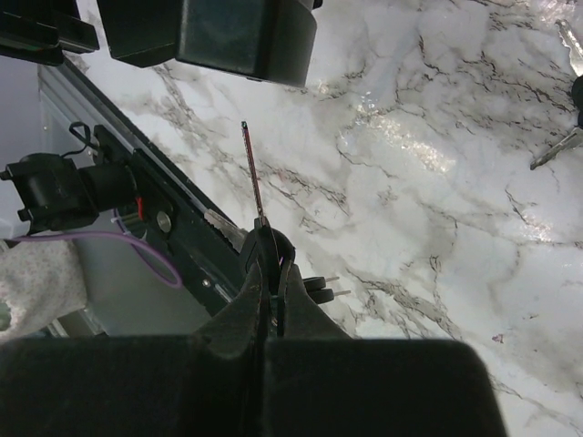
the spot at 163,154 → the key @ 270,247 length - 35.4 centimeters
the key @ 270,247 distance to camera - 14.4 centimeters
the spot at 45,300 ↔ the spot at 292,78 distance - 79.8 centimeters
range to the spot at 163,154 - 44.8 centimeters
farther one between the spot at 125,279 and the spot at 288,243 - the spot at 125,279
